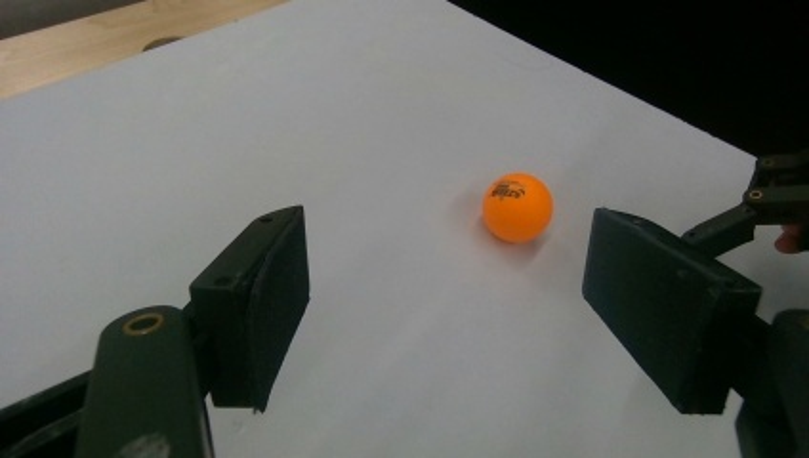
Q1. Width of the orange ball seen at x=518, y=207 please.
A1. 3.9 centimeters

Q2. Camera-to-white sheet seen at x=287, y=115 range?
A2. 28.7 centimeters

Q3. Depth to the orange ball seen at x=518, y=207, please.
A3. 22.5 centimeters

